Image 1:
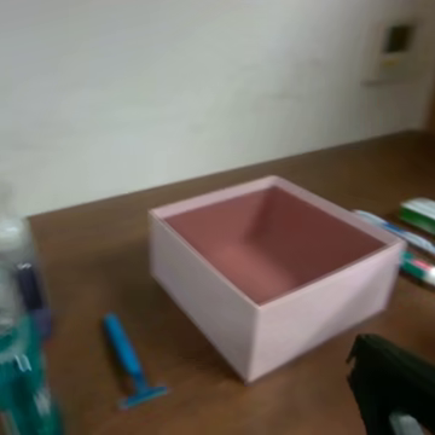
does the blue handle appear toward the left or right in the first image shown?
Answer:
left
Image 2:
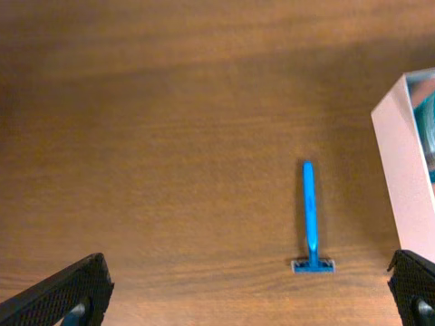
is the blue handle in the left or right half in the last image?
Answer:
right
